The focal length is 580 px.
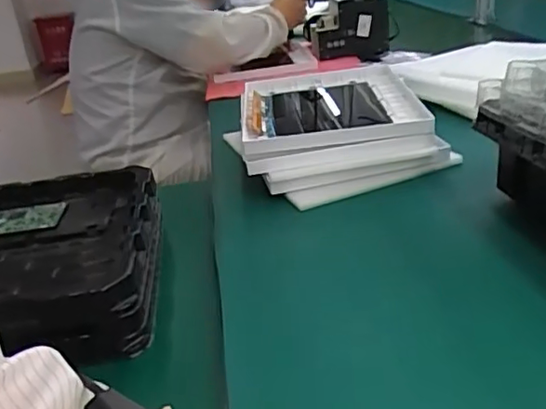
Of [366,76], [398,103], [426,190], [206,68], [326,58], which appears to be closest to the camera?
[426,190]

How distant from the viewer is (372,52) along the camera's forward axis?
5.505ft

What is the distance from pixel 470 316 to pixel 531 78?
11.37 inches

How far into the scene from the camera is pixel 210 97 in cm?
147.5

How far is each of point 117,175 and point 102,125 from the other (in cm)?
88.8

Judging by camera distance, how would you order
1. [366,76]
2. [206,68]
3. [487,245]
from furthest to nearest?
[206,68] → [366,76] → [487,245]

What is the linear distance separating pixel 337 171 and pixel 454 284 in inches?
8.45

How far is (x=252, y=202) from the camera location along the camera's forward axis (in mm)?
811

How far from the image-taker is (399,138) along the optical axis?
807 millimetres

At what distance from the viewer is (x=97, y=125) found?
1.638 m

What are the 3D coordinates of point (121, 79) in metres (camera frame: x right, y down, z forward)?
(-0.417, -0.344, 1.610)

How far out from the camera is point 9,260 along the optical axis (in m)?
0.655

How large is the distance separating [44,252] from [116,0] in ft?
3.386

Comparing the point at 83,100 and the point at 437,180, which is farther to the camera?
the point at 83,100

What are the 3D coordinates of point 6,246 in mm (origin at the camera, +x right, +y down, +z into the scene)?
(-311, 49, 680)

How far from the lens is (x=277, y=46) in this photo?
1.851m

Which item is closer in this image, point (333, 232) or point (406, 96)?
point (333, 232)

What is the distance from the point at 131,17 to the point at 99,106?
0.264 m

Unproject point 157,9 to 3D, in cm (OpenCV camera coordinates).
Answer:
(-29.3, -49.6, 148.8)

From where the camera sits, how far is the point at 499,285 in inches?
27.68

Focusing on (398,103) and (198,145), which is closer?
(398,103)

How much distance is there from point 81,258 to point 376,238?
0.363 metres

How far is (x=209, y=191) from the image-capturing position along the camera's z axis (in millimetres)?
853
